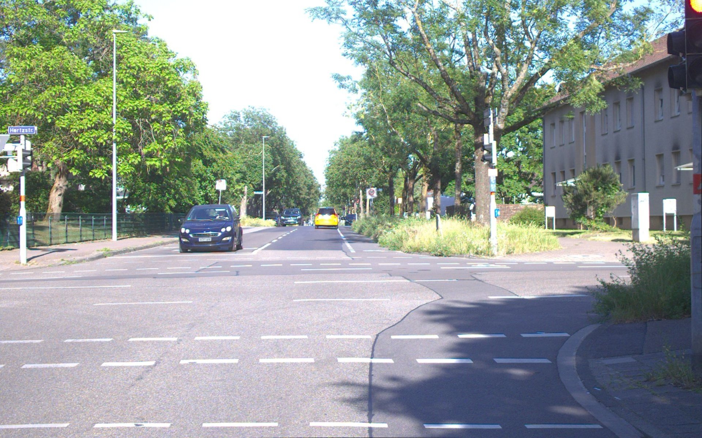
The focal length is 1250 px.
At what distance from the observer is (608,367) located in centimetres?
1116

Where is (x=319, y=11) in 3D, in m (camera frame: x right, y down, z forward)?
(-0.89, -6.28, 38.84)

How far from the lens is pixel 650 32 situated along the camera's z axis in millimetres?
40521

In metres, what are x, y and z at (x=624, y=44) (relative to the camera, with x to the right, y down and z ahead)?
(8.29, -5.07, 37.61)

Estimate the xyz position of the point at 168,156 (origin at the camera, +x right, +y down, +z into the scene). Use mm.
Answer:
(-7680, -2466, 53303)

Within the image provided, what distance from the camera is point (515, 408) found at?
29.8ft

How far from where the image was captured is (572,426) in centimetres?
845

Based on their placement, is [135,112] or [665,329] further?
[135,112]

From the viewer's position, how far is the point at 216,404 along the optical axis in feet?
30.2

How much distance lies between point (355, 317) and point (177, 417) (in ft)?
23.7

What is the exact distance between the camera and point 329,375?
34.9 feet

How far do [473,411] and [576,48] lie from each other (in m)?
26.6

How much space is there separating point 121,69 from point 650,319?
4684cm

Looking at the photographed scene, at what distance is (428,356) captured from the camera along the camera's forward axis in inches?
472

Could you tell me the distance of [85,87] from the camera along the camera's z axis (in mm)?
51597

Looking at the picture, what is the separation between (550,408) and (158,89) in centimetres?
4752

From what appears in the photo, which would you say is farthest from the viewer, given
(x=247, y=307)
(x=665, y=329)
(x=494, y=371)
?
(x=247, y=307)

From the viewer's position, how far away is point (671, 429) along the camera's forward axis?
8.24 m

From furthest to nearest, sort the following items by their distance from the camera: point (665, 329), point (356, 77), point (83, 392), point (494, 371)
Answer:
point (356, 77)
point (665, 329)
point (494, 371)
point (83, 392)

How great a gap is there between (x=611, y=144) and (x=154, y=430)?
55.4 meters

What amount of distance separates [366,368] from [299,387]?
50.3 inches

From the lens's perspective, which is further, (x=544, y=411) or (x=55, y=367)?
(x=55, y=367)
